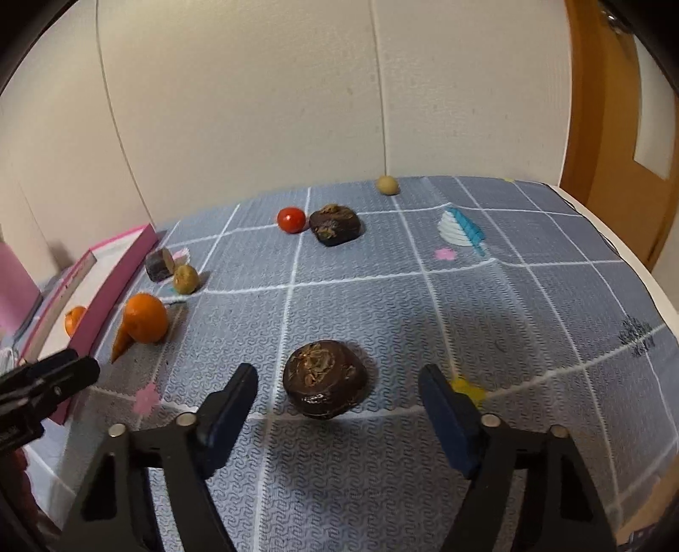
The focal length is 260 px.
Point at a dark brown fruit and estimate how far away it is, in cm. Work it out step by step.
Location: (324, 376)
Edge pixels: (289, 398), (358, 359)
Span in pixels = sqrt((358 - 289)**2 + (398 - 359)**2) = 79 px
Physical span ~ 3.9 cm
Depth = focal length * physical span / span in pixels = 260 * 3.9 / 79 = 12.8 cm
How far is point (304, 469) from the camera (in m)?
0.108
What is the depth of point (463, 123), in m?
0.279
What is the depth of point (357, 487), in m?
0.099
